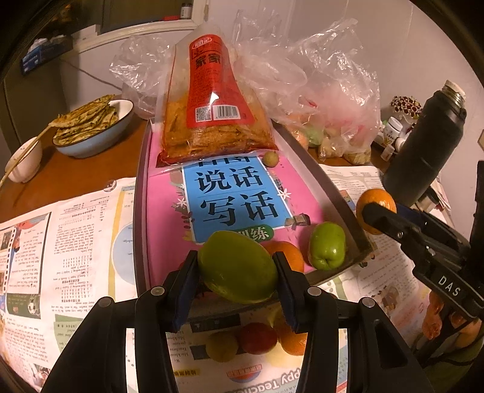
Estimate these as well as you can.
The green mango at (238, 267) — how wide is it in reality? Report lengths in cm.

5 cm

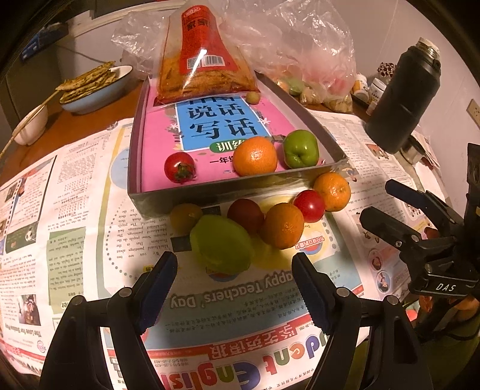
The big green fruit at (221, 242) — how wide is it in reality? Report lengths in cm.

5 cm

